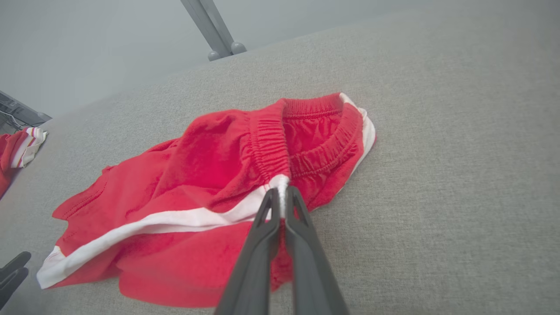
### Give me the range from the camera to pixel (175, 183). Give it in millimetres.
158

### Need depth of pixel (321, 218) from the camera. Give it in millimetres.
168

### If you measured straight from pixel (175, 183) to pixel (321, 218) with a ruler, what would you get? Give it in millimetres.
113

### What's nearer the camera in this picture, pixel (226, 61) or pixel (198, 39)?
pixel (226, 61)

### For this image, is pixel (124, 20) less than 1000 mm away from the camera?
Yes

### how far away is pixel (311, 109) from the camera in this shot
Give it in millimetres.
178

### please estimate depth for pixel (146, 236)
Give it in millimetres.
152

